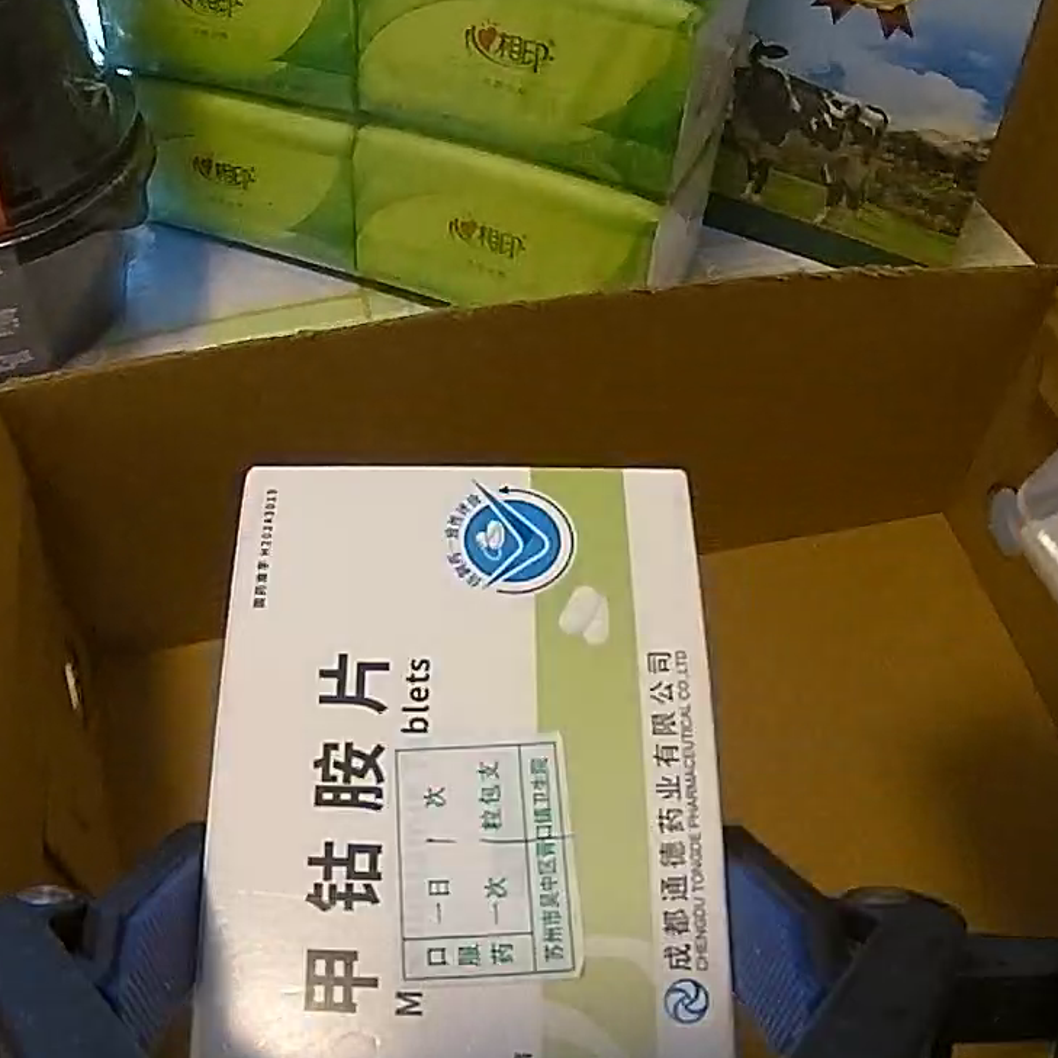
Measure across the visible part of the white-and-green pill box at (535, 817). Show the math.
Actual span ≈ 6.8 cm
Edge pixels: (207, 817), (719, 818)
Span in the image = √((719 - 207)² + (818 - 817)²) = 512 px
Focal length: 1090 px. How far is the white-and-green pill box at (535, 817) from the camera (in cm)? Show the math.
Distance = focal length · actual span / span in the image = 1090 · 6.8 / 512 = 14.5 cm
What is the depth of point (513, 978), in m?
0.130
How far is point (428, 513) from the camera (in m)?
0.161
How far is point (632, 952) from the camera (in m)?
0.131
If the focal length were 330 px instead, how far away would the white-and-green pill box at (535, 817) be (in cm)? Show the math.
Distance = focal length · actual span / span in the image = 330 · 6.8 / 512 = 4.4 cm
